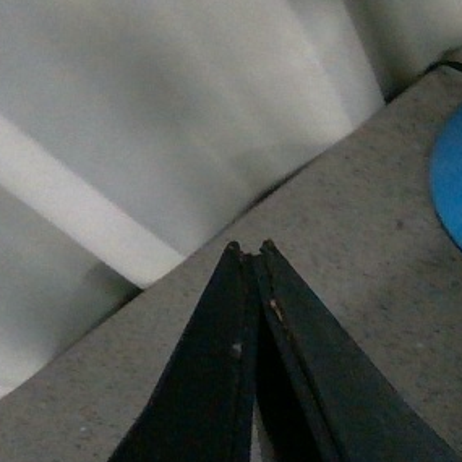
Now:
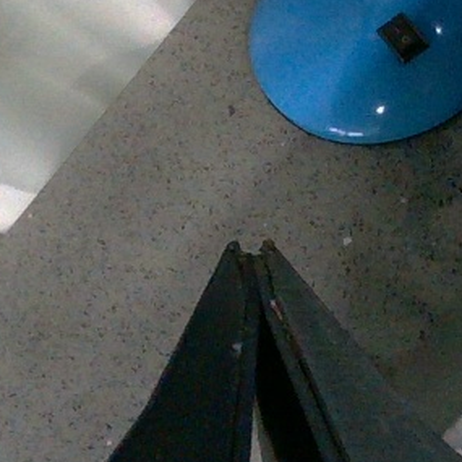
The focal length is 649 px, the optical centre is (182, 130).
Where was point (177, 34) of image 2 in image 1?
[353, 141]
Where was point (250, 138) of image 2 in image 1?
[415, 256]
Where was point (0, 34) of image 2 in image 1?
[200, 106]
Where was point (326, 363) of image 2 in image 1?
on the gripper
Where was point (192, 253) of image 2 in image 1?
hidden
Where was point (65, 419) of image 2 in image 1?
out of view
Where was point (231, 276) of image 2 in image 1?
on the gripper
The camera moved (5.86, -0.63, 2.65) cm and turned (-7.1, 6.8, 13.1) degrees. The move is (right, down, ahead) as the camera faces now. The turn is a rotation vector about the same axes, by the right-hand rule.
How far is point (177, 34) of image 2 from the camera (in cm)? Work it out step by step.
Match in image 1: (353, 141)
Lens distortion: small
With the camera's turn undone = (353, 141) rotated by (7.1, -6.8, -13.1) degrees = (263, 32)
Shift in x = 263 − 177 = 86 px
Pixels from centre = 263 − 182 = 81 px
Depth = (focal length × move right − pixels from centre × move ahead) / shift = (649 × 5.86 − 81 × 2.65) / 86 = (3803.14 − 214.65) / 86 = 3588.49 / 86 = 41.7 cm
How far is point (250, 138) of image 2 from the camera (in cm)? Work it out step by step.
Match in image 1: (415, 256)
Lens distortion: small
With the camera's turn undone = (415, 256) rotated by (7.1, -6.8, -13.1) degrees = (342, 127)
Shift in x = 342 − 250 = 92 px
Pixels from centre = 342 − 182 = 160 px
Depth = (focal length × move right − pixels from centre × move ahead) / shift = (649 × 5.86 − 160 × 2.65) / 92 = (3803.14 − 424) / 92 = 3379.14 / 92 = 36.7 cm
